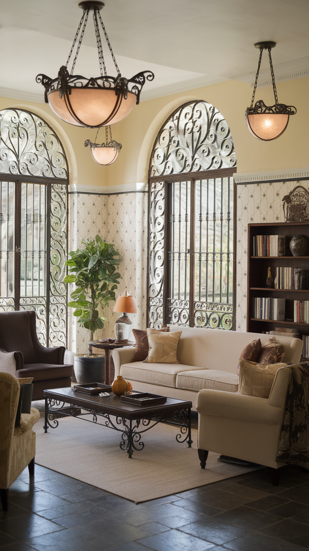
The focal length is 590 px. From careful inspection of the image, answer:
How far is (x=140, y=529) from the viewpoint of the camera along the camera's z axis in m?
3.72

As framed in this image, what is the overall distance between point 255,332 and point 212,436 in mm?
2325

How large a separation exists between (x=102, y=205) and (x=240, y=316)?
3.38 meters

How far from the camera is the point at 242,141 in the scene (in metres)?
7.37

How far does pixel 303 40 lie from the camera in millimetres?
5758

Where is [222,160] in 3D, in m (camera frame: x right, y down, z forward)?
(0.92, -1.56, 7.96)

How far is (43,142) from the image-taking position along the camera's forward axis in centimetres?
915

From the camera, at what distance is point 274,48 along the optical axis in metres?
6.04

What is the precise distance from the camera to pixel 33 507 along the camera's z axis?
4.06m

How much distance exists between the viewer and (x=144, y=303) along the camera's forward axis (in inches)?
354

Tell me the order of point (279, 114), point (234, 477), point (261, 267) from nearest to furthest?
point (234, 477) < point (279, 114) < point (261, 267)

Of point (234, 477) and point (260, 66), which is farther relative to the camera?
point (260, 66)

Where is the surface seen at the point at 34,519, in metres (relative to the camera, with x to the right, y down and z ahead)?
(-0.78, 1.60, 3.86)

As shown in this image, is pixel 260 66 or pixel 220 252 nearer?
pixel 260 66

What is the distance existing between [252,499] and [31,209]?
19.8ft

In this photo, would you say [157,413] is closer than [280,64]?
Yes

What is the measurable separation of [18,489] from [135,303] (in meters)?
4.16

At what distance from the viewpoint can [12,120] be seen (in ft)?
28.9

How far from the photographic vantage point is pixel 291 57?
20.9 ft

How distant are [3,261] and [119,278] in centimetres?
174

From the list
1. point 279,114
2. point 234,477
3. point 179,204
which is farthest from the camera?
point 179,204

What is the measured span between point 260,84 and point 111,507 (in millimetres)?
5141

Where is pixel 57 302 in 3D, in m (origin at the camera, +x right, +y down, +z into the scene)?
(-1.54, 0.42, 9.32)
